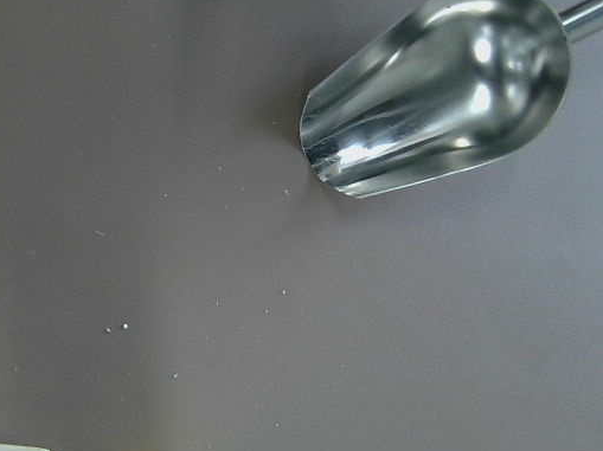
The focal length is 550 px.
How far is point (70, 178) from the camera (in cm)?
34.0
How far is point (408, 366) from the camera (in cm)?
35.8
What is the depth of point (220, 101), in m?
0.339
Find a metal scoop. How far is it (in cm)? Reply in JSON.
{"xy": [436, 88], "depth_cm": 31.1}
